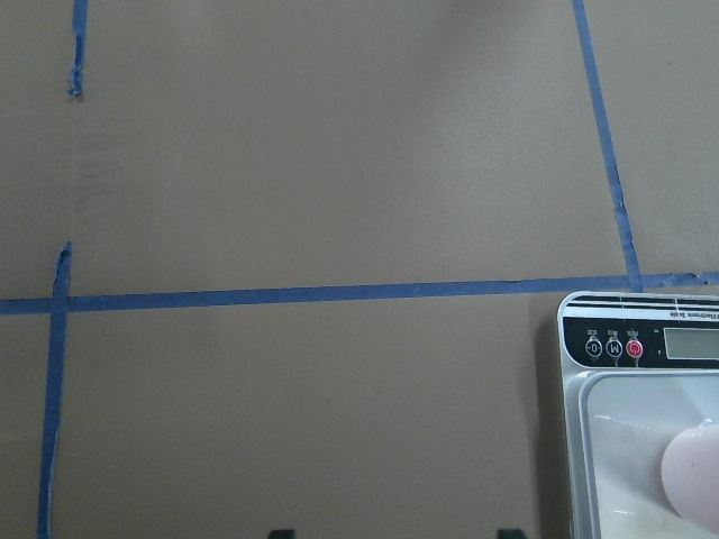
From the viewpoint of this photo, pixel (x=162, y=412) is 328 millimetres away.
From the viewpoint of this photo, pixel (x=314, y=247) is 365 millimetres away.
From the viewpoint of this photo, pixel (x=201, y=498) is 319 millimetres away.
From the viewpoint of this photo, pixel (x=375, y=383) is 348 millimetres away.
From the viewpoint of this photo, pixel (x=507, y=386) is 358 millimetres away.
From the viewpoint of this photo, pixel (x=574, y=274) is 384 millimetres away.
